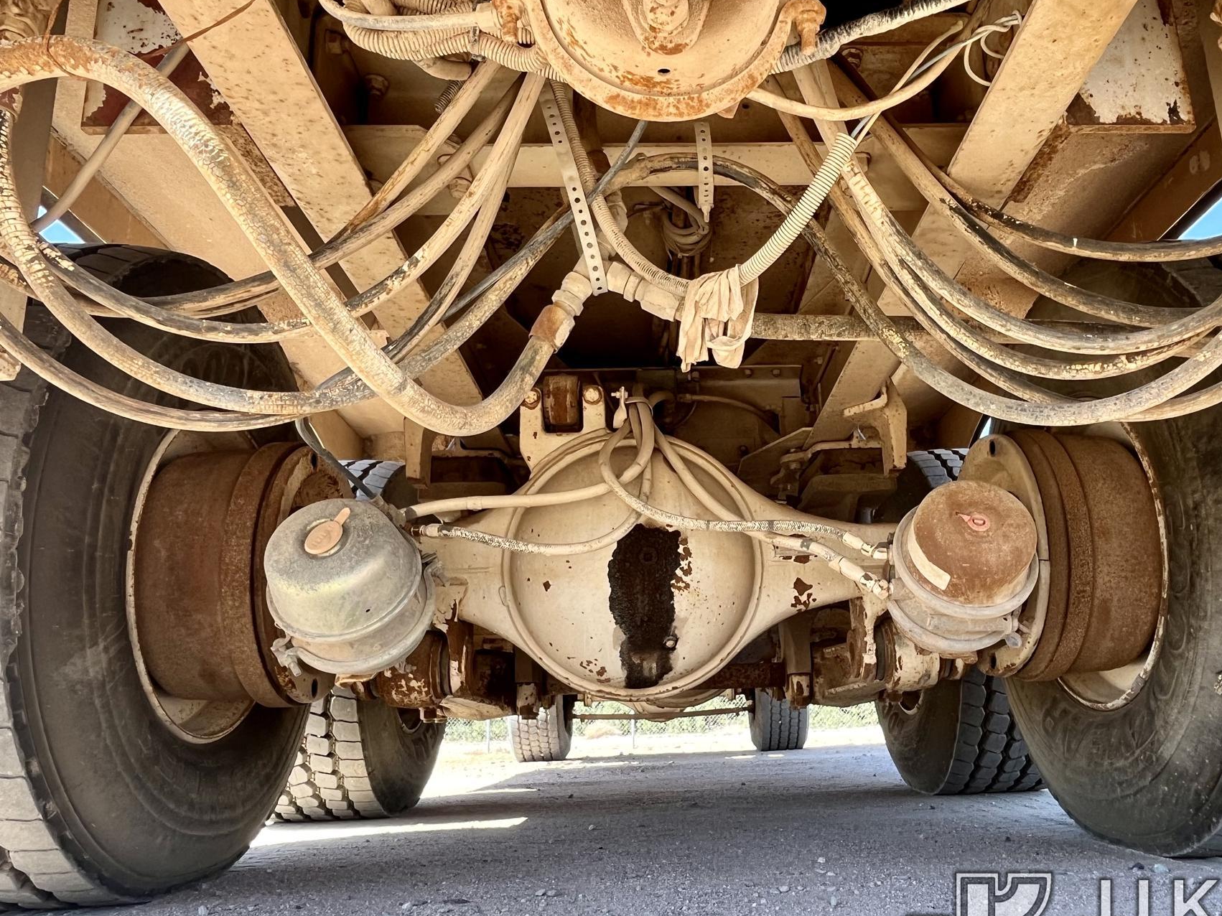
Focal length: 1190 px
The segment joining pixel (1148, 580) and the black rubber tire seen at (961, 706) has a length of 126 centimeters.
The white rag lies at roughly 173 centimeters from the camera.
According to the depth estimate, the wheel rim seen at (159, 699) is 204 centimeters from the camera.
